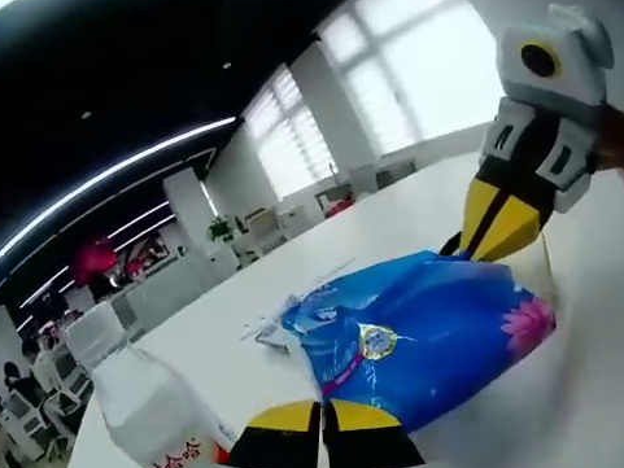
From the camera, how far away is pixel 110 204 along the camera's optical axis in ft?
14.781

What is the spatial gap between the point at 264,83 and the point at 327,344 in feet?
15.270

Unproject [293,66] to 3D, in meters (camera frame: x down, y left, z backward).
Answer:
(-2.332, 0.283, -3.307)

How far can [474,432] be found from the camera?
12.0 centimetres

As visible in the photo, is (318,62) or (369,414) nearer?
(369,414)

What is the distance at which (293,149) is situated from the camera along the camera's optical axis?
13.690 ft

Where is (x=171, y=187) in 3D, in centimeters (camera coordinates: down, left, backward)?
(-113.2, 314.8, -560.0)

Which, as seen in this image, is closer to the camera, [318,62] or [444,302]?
[444,302]

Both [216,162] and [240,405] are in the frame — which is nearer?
[240,405]

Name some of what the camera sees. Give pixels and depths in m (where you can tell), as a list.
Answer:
- clear water bottle [151,414]
- white table [607,385]
- blue plastic packet [426,333]: 0.109 m

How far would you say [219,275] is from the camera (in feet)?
4.060

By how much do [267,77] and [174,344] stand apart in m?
4.274

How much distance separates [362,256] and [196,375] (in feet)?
1.272

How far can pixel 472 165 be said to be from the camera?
1.060 m

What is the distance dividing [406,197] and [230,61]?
3201 mm

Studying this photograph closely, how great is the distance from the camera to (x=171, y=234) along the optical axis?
575.3 centimetres

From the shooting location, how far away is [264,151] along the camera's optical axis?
15.866 ft

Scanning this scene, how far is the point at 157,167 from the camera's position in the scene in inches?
189.75
